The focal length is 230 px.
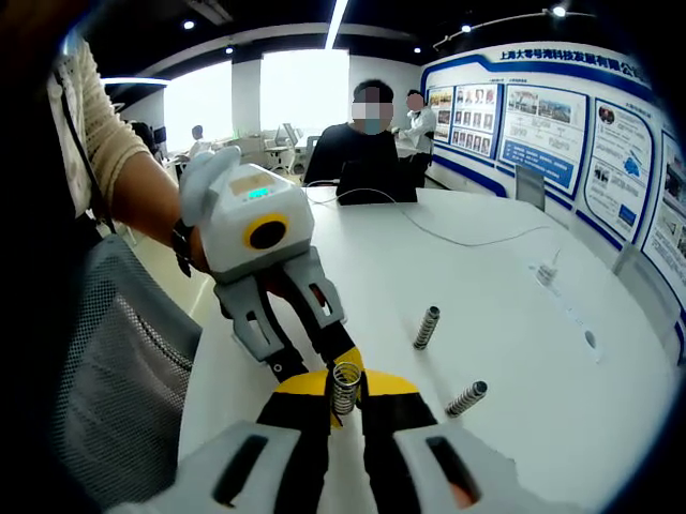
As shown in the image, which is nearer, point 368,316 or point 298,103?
point 368,316

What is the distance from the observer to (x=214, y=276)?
134 mm

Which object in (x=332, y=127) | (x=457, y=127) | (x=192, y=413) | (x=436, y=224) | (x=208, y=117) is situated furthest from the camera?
(x=208, y=117)

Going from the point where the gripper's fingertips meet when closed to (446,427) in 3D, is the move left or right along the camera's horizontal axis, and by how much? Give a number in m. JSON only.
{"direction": "right", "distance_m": 0.026}

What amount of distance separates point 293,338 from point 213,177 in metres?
0.187

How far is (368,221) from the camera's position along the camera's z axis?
0.495m

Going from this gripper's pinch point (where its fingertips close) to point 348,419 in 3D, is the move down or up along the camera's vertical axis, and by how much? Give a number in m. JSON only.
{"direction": "down", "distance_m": 0.076}

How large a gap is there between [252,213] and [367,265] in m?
0.264

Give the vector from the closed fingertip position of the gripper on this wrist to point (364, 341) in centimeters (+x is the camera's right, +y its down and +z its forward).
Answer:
(1.6, 2.3, 11.4)

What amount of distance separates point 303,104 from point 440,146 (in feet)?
8.400

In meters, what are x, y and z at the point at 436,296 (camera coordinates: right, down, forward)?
(0.128, 0.045, 0.302)

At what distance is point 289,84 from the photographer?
304.1 centimetres

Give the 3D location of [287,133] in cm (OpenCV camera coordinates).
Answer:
(-64.2, -142.8, 209.5)

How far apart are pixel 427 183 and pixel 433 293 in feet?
12.507

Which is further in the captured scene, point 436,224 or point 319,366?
point 436,224

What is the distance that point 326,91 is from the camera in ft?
10.644

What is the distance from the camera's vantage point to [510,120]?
1.663m

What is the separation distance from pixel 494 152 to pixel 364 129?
2175 mm

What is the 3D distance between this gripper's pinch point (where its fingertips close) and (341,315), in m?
0.044

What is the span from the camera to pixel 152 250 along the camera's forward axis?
5.554ft

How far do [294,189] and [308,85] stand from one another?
4458 mm

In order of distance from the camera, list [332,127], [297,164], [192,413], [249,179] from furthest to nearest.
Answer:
[297,164] → [332,127] → [192,413] → [249,179]

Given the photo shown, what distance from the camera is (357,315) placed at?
0.272 metres

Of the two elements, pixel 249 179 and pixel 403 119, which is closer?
pixel 249 179

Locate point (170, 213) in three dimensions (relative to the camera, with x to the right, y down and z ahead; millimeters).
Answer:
(-186, -54, 180)

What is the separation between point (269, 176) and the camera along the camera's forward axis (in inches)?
4.76

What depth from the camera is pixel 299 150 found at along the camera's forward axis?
186.2cm
